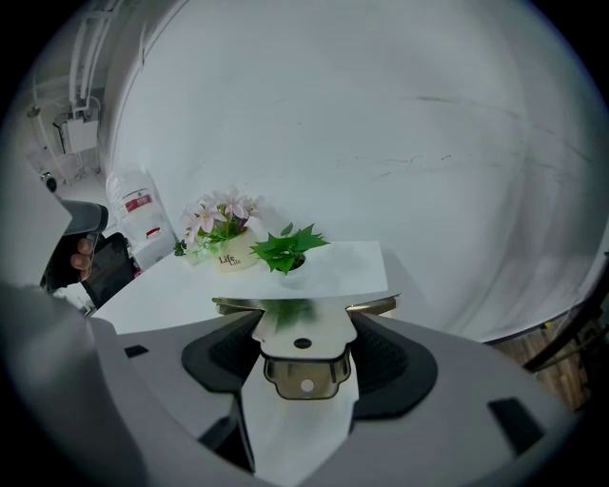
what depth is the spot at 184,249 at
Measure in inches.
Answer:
approx. 14.1 inches
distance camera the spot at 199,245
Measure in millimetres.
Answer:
approx. 232 millimetres
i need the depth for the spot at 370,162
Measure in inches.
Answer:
approx. 11.1 inches
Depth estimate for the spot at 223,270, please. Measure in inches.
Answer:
approx. 12.4 inches
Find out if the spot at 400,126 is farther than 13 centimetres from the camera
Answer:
yes
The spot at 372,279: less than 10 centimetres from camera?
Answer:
no
